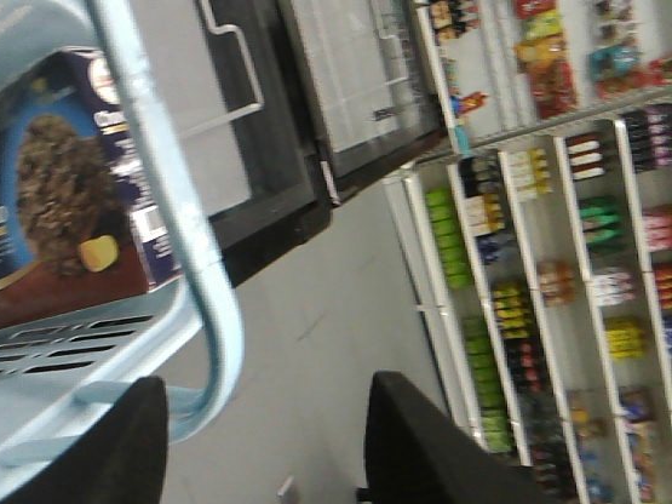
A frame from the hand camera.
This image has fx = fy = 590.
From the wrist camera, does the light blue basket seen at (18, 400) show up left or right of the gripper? Easy: left.
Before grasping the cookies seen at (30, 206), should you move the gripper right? no
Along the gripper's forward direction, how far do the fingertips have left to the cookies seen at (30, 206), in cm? 20 cm or so.
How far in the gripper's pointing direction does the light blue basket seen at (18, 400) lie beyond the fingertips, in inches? 5 in.
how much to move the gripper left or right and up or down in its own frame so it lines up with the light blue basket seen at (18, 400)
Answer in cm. The gripper should go 10 cm to the left and 7 cm down.
